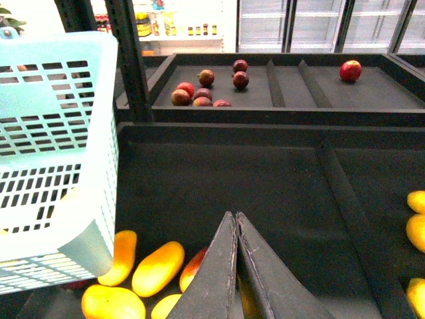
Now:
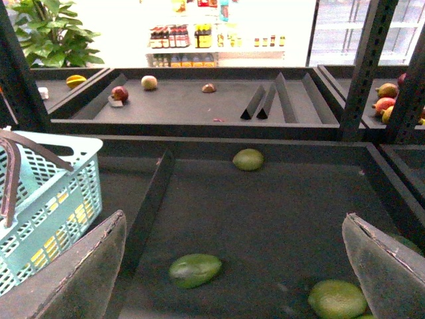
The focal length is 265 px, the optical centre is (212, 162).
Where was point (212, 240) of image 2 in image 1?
hidden
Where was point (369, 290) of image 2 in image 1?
on the gripper
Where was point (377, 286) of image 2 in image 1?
on the gripper
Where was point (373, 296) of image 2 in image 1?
on the gripper
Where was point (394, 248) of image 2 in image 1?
on the gripper
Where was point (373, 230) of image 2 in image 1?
on the gripper
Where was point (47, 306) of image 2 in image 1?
on the gripper
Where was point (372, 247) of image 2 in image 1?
on the gripper
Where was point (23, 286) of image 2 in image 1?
on the gripper
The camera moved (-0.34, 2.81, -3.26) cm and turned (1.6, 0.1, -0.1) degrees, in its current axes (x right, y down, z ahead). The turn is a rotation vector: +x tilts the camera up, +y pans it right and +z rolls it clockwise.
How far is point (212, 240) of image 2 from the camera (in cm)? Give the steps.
In image 1: hidden, so can't triangulate
Depth by eye ~ 59.4 cm
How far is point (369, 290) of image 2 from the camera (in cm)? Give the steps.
In image 1: it moves with the camera, so can't triangulate
Depth by eye ~ 8.6 cm
